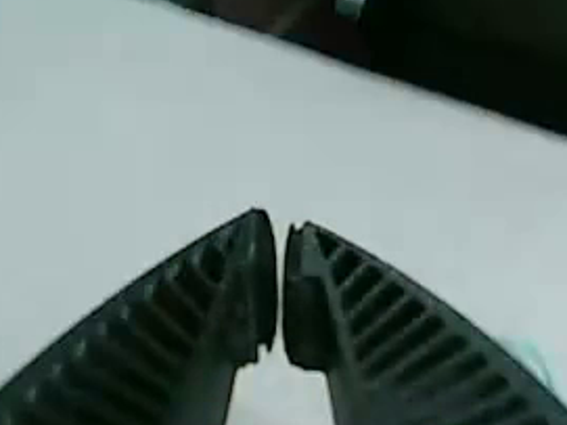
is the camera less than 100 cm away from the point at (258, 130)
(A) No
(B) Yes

(B)

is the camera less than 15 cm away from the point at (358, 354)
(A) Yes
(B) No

(A)

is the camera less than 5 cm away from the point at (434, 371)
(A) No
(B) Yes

(A)

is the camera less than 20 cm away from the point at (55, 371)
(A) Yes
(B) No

(A)

